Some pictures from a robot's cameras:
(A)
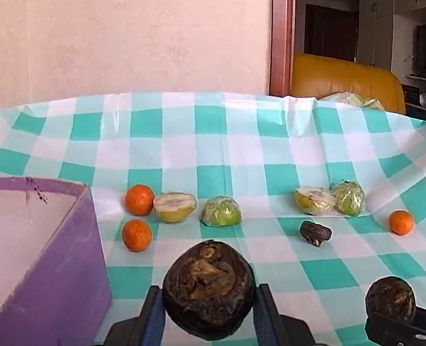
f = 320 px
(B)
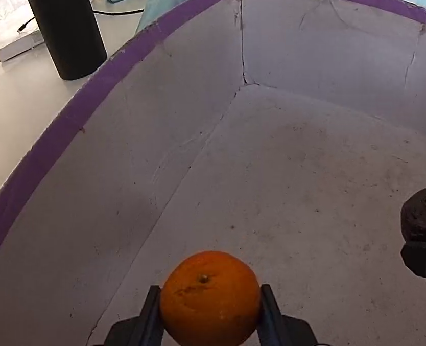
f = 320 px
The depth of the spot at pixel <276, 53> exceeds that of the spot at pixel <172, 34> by 8.4 centimetres.
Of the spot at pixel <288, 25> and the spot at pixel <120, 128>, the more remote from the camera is the spot at pixel <288, 25>.
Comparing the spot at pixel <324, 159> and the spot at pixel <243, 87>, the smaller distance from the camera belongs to the spot at pixel <324, 159>.
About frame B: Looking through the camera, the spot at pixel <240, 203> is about 22.6 centimetres away.
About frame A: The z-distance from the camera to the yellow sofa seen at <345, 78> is 146.8 centimetres.
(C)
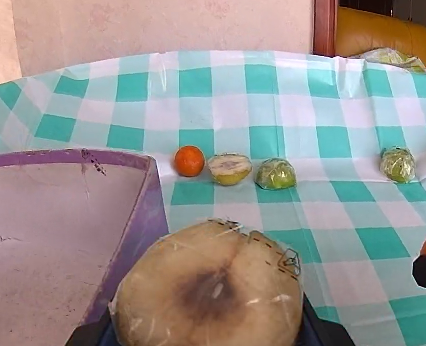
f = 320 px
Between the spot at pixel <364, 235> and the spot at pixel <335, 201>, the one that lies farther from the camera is the spot at pixel <335, 201>.
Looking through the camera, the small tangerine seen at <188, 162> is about 45.3 centimetres away.
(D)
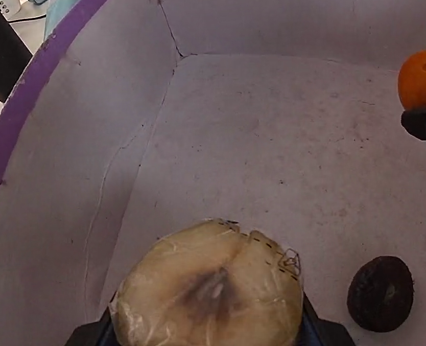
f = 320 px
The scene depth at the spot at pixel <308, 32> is 23.2 centimetres.
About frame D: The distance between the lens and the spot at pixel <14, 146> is 12.7 centimetres.
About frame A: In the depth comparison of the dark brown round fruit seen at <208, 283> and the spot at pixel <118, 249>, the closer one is the dark brown round fruit seen at <208, 283>.
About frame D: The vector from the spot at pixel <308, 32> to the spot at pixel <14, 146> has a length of 22.3 centimetres.
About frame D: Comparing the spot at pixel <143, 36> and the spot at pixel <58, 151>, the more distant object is the spot at pixel <143, 36>.
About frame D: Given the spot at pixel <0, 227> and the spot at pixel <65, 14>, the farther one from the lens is the spot at pixel <65, 14>.
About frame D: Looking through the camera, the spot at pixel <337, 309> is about 15.8 centimetres away.
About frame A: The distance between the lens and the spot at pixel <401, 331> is 13.8 centimetres.
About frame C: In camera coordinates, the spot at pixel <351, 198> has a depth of 40.7 centimetres.
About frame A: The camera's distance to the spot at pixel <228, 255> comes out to 11.8 centimetres.
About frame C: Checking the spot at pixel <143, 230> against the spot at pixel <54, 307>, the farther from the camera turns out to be the spot at pixel <54, 307>.
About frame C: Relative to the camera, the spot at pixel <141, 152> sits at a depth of 47.1 centimetres.
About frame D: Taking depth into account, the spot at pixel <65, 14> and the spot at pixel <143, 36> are 6.5 centimetres apart.
